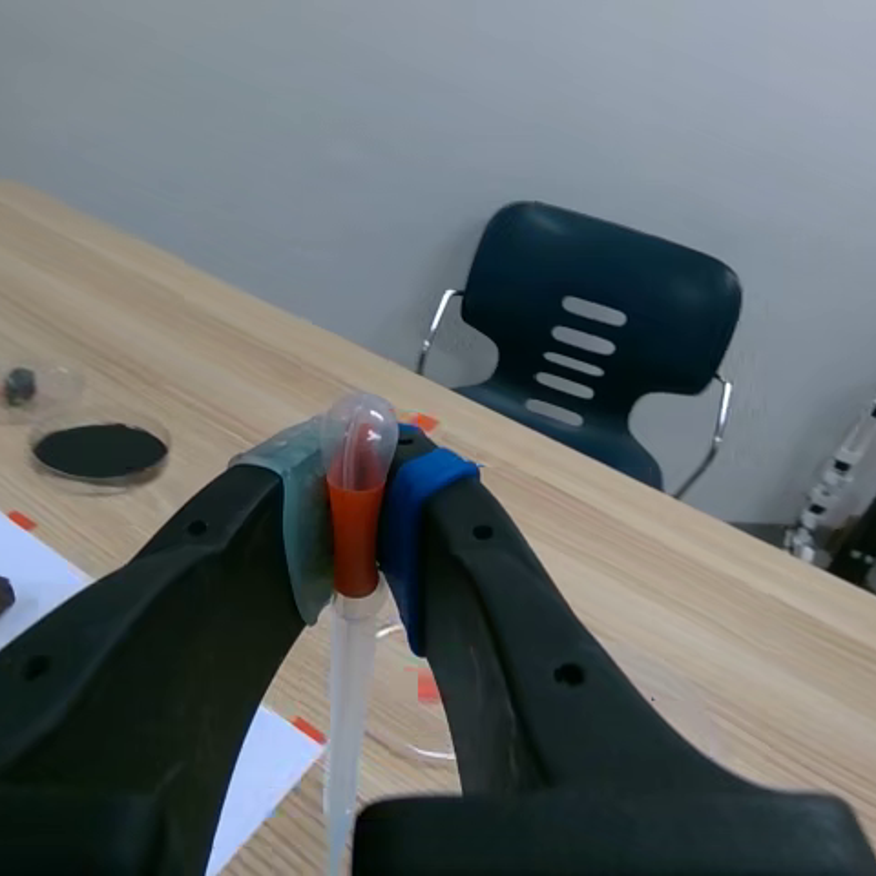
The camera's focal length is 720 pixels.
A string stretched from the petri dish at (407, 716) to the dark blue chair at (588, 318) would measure 38.7 in.
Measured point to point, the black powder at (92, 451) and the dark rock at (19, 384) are 3.4 in apart.
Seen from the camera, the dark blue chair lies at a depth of 48.9 in.
